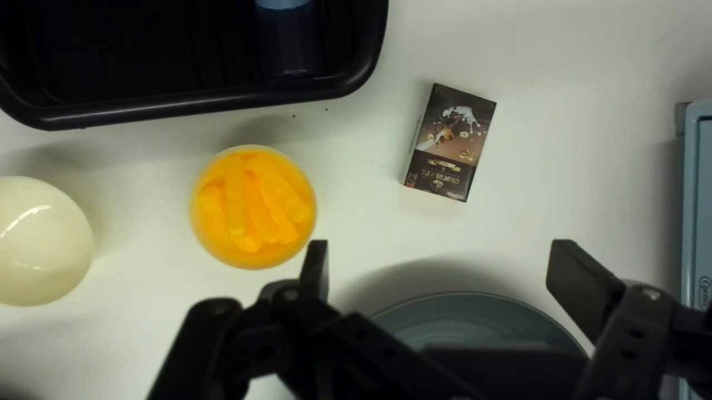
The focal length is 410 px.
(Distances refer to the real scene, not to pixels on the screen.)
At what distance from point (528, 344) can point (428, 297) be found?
104 mm

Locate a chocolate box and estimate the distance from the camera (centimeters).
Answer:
(450, 145), 29.4 centimeters

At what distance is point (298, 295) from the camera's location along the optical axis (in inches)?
4.56

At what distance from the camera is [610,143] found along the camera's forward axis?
1.083 feet

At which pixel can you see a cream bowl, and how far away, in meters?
(39, 245), 0.270 meters

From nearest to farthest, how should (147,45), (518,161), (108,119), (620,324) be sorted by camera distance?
1. (620,324)
2. (108,119)
3. (147,45)
4. (518,161)

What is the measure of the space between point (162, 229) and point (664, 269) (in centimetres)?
41.8

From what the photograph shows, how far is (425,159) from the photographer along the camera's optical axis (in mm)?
294

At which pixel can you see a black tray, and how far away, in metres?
[222, 94], 0.252 metres

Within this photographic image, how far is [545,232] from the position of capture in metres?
0.338

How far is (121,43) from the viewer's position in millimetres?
267

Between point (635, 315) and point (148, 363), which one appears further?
point (148, 363)

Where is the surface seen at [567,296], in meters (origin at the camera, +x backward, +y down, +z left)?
(-0.146, 0.035, -0.075)

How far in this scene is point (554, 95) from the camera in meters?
0.317

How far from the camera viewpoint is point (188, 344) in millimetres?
95

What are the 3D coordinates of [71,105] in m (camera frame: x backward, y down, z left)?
(-0.243, -0.057, 0.170)

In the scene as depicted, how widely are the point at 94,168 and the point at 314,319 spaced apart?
255 millimetres

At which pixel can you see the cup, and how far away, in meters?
[253,208], 0.256 meters

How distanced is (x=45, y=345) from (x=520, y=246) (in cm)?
37.2

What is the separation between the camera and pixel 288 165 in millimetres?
256

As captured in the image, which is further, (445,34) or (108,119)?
(445,34)
